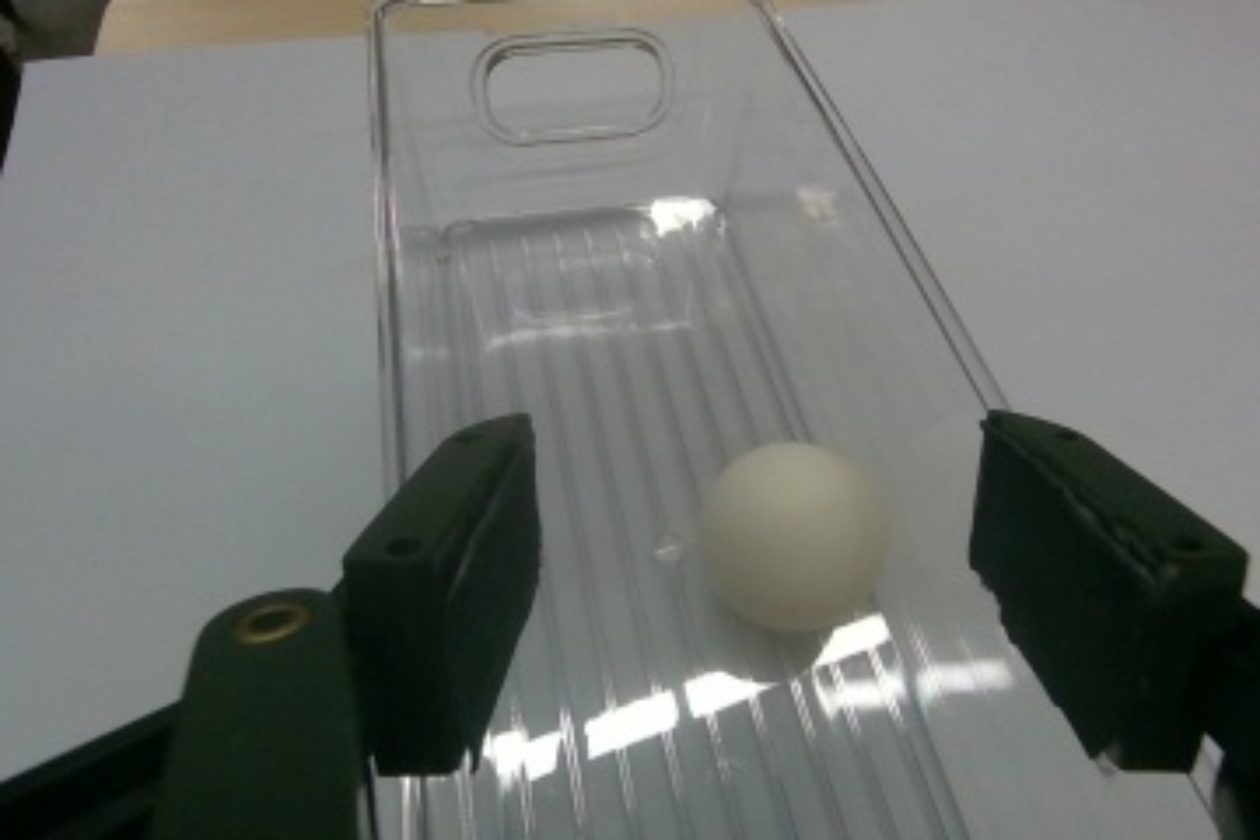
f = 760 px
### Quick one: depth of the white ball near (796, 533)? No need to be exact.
The white ball near (796, 533) is at a depth of 16 centimetres.

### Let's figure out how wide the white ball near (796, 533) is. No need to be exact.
The width of the white ball near (796, 533) is 4 centimetres.

